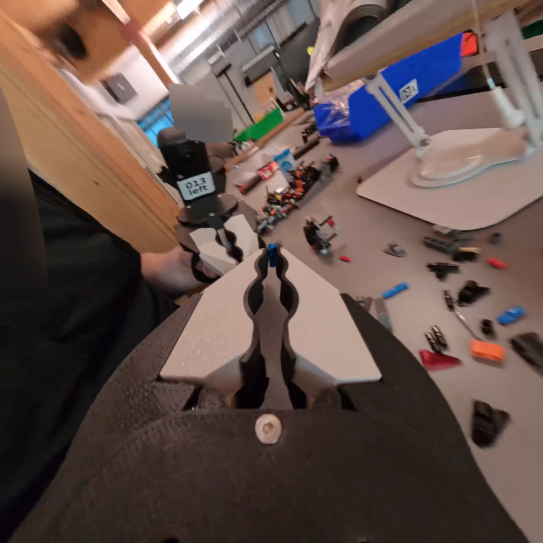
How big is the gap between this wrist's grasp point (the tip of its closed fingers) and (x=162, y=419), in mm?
115

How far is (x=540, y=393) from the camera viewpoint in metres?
0.125

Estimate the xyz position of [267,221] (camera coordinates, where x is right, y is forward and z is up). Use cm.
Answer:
(-0.8, 48.8, 10.7)

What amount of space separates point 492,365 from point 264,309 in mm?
225

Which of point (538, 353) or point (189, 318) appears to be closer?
point (189, 318)

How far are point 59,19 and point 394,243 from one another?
5.782m

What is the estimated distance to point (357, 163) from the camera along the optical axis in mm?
482

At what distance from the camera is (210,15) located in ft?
15.967

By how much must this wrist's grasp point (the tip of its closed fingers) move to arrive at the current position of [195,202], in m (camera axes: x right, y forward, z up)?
(-0.095, 0.132, 0.071)

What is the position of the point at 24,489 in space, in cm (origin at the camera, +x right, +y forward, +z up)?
(-17.3, 15.9, -15.3)

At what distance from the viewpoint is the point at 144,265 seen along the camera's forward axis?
40.4cm

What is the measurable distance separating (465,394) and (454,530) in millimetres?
141

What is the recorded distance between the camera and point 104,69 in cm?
397.3

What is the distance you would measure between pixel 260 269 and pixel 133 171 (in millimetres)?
787

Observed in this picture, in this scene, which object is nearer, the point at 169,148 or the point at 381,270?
the point at 169,148

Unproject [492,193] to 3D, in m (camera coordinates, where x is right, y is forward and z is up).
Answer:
(0.224, 0.231, 0.079)

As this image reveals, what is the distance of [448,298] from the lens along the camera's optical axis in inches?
7.12

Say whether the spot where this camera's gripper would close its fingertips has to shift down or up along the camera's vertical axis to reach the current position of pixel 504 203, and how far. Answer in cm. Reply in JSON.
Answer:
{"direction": "up", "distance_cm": 5.0}

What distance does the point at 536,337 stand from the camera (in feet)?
0.447

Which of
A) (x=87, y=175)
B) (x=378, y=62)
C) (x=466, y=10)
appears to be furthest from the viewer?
(x=87, y=175)

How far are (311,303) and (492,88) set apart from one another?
174mm

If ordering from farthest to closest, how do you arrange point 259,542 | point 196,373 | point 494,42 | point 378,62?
point 378,62 > point 494,42 > point 196,373 > point 259,542

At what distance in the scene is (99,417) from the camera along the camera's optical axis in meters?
0.055

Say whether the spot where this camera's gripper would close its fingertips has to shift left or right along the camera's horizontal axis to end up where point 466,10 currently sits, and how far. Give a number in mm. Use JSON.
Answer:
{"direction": "right", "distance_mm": 127}

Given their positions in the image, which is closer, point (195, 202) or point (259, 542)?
point (259, 542)

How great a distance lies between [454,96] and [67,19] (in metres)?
5.656

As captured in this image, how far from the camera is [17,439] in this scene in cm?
16.7
